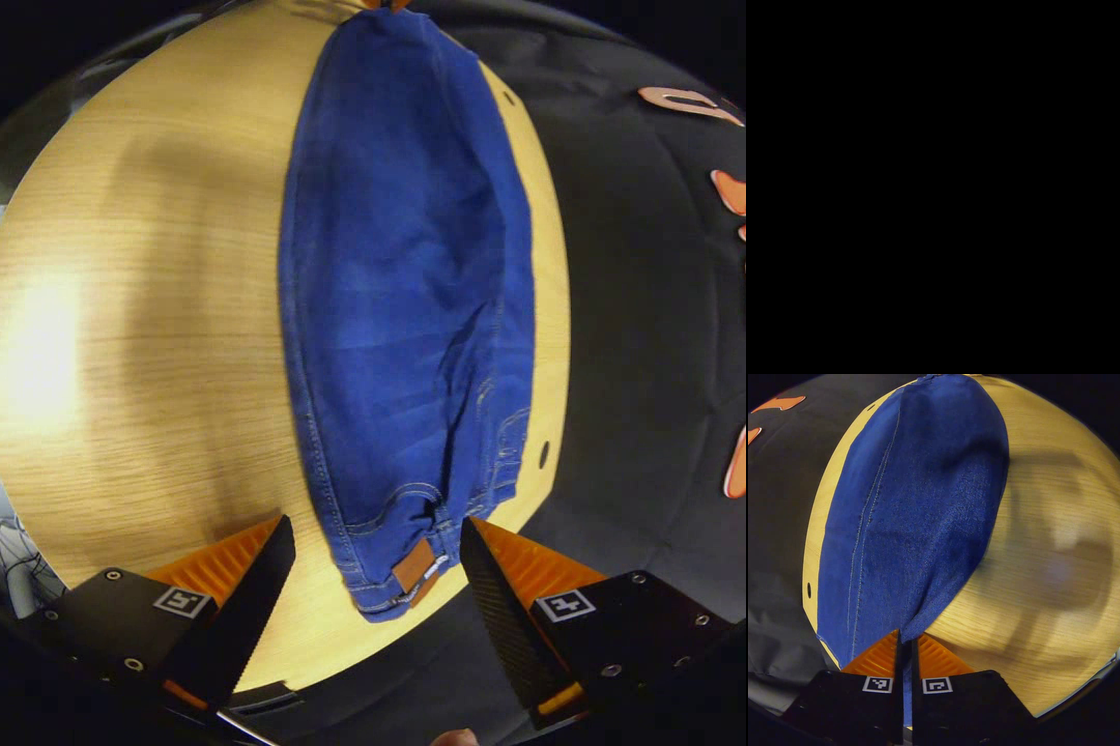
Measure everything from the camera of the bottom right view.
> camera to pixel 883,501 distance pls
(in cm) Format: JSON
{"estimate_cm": 17.0}
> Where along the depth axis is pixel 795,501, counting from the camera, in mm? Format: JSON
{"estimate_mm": 376}
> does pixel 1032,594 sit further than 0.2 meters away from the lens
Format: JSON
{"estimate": false}
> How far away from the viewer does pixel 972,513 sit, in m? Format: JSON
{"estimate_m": 0.115}
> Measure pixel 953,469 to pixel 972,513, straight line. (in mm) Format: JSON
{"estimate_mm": 52}
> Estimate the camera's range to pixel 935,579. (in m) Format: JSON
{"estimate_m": 0.128}
